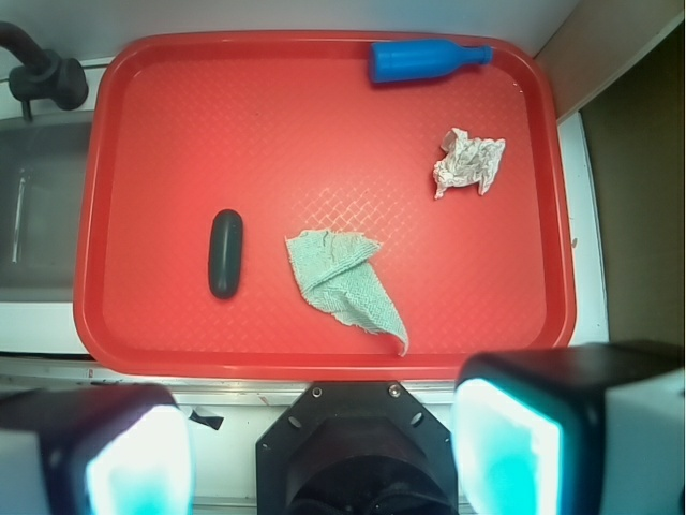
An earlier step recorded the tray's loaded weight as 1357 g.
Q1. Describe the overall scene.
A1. A red tray sits on a white surface beside a grey sink basin, with a few objects spread out on it. On the tray are a blue bottle, a crumpled piece of white paper, a pale green cloth and a dark, rounded elongated object. Parts of the gripper, with bright bluish-white areas, show along the bottom edge.

Q2. Would the tray at pixel (321,339) be more than 0.19 m from the camera in this shot?
A2. yes

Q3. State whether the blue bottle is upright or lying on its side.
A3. Lying on its side

Q4. Is the cloth at pixel (345,281) more distant from the camera than 0.6 m?
A4. no

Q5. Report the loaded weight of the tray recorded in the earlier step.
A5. The recorded loaded weight of the tray was 1357 g.

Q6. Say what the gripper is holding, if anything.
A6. Nothing

